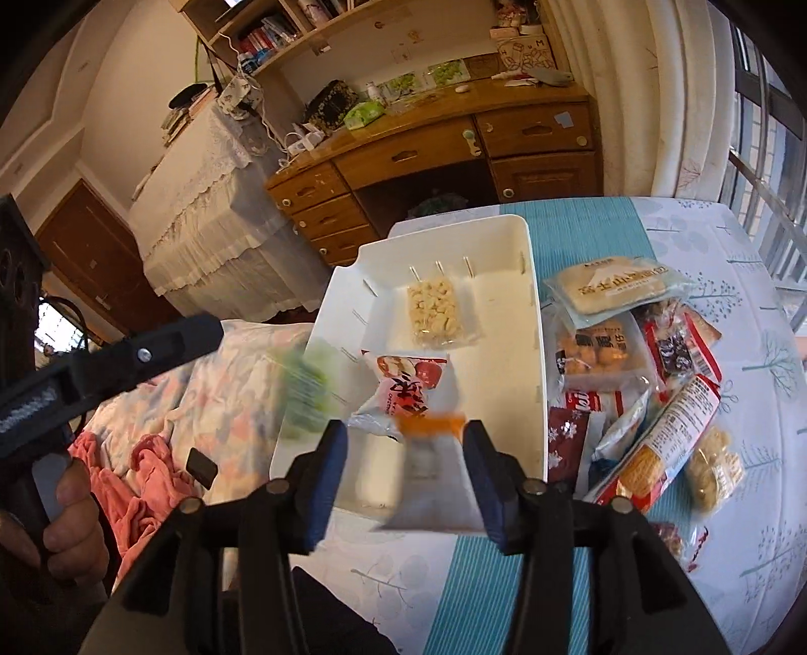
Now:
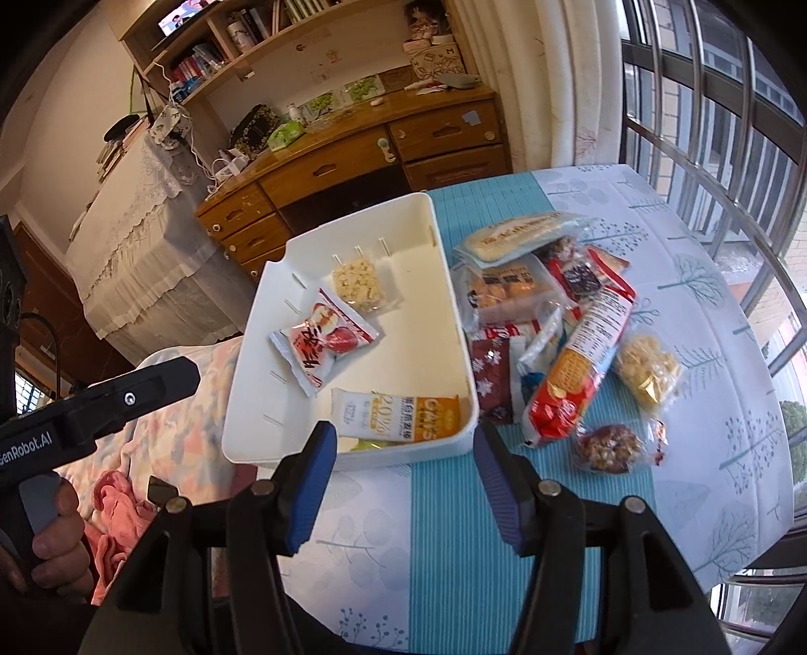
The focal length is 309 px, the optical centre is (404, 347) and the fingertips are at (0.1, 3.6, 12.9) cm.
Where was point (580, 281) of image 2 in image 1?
[673, 356]
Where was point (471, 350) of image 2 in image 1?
[549, 414]
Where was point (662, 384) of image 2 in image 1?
[721, 490]
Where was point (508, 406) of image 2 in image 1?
[571, 483]
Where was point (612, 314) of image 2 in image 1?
[698, 411]
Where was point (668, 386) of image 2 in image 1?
[725, 493]
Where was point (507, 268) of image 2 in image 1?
[602, 326]
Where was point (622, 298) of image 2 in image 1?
[711, 392]
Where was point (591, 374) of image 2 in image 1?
[661, 478]
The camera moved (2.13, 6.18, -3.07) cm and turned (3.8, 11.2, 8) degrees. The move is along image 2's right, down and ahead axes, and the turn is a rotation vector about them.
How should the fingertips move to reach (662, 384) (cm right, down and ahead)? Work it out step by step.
Match in image 1: (721, 490)
Lens distortion: too large to triangulate
Estimated depth ≈ 20.5 cm
Right of the camera ≈ 23.3 cm
Down from the camera ≈ 3.4 cm
Offset = (right, down, depth) − fingertips = (23.3, 3.4, 20.5) − (0.1, 3.6, 12.9) = (23.2, -0.2, 7.6) cm
Would closing now pinch that exact spot? no
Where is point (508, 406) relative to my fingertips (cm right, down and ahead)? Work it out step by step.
Match in image 1: (571, 483)
Lens distortion: too large to triangulate
Estimated depth ≈ 26.9 cm
Right of the camera ≈ 9.5 cm
Down from the camera ≈ 5.4 cm
Offset = (right, down, depth) − fingertips = (9.5, 5.4, 26.9) − (0.1, 3.6, 12.9) = (9.4, 1.8, 14.0) cm
Would closing now pinch that exact spot? no
